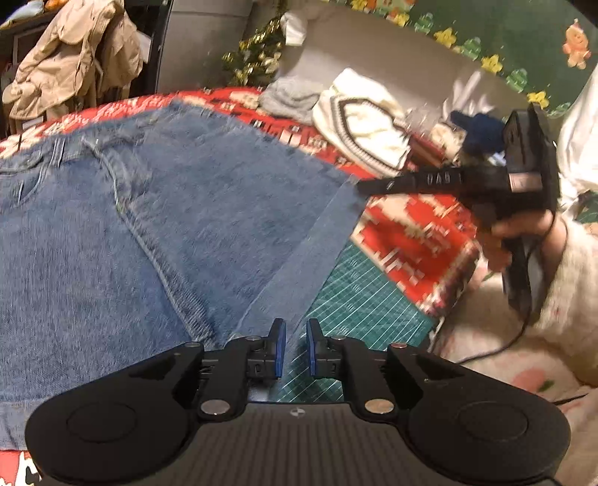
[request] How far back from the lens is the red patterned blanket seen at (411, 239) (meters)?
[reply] Roughly 0.295m from the viewpoint.
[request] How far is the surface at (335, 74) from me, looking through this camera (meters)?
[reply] Looks like 1.049m.
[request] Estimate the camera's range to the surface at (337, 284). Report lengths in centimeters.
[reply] Roughly 21.7cm from the viewpoint.
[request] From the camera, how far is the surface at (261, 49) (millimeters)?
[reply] Somewhere near 1100mm.
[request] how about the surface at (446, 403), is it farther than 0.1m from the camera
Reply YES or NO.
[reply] NO
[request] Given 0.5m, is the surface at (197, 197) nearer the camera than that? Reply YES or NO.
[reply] YES
